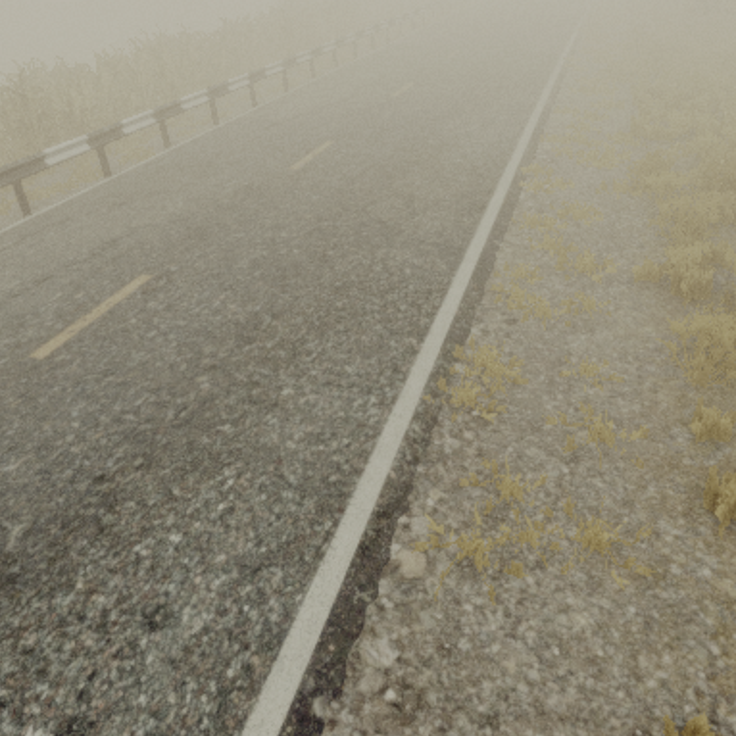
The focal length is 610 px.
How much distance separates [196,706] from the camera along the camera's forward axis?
11.1ft

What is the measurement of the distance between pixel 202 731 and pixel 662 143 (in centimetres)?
1150

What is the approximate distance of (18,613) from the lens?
12.4 feet

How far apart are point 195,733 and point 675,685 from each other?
8.09 ft

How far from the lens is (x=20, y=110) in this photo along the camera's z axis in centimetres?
1196

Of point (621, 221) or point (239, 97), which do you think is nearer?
point (621, 221)

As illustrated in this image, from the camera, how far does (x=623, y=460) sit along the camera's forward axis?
15.6 feet

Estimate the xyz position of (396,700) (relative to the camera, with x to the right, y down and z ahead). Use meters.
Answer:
(0.15, 1.71, 3.51)

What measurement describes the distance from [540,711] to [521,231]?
6.05 metres

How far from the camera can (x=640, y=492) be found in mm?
4512

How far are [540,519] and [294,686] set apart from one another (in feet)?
6.30

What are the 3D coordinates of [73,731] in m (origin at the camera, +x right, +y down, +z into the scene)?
(-1.46, 1.76, 3.29)

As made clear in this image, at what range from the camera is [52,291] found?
715 cm

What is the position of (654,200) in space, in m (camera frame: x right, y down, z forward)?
(4.16, -2.47, 8.76)

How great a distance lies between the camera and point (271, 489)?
14.8 ft

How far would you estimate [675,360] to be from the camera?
225 inches

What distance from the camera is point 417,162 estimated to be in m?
10.3

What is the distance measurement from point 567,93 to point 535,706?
14769 millimetres

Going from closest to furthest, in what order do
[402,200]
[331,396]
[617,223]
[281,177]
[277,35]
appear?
[331,396] < [617,223] < [402,200] < [281,177] < [277,35]

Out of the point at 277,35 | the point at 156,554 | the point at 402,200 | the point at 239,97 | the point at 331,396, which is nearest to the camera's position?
the point at 156,554

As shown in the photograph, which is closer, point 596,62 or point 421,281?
point 421,281

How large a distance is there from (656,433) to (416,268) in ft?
10.6
